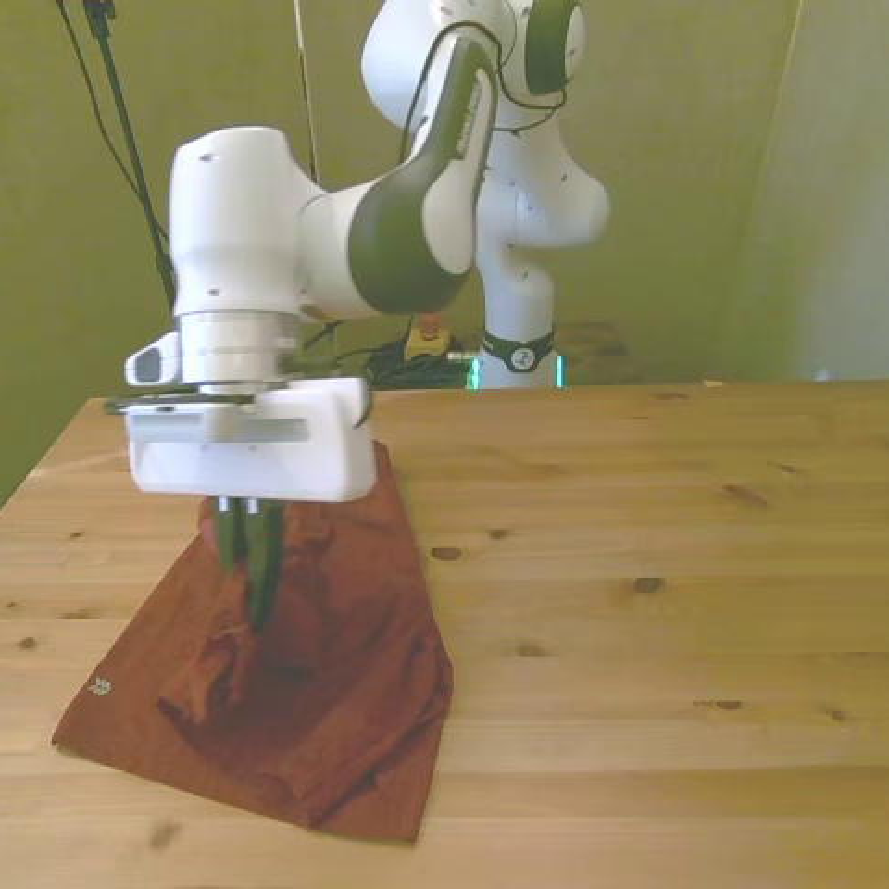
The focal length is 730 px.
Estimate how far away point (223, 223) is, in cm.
47.0
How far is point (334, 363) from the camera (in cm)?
47.6
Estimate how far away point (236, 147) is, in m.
0.473
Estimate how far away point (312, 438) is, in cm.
47.4
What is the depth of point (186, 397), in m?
0.517
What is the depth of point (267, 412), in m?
0.493
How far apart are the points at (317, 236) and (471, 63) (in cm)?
19.2
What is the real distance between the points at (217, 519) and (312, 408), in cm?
12.3
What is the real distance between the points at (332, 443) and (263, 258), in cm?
13.3
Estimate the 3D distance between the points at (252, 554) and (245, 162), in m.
0.266
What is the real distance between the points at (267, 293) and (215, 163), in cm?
8.8
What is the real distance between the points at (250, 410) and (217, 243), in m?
0.111
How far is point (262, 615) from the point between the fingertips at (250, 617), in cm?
1.1
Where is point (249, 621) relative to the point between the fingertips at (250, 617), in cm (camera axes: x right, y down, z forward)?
0.2, 0.0, -1.3
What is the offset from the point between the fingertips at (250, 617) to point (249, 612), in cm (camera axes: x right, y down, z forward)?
0.2, -0.7, -1.4
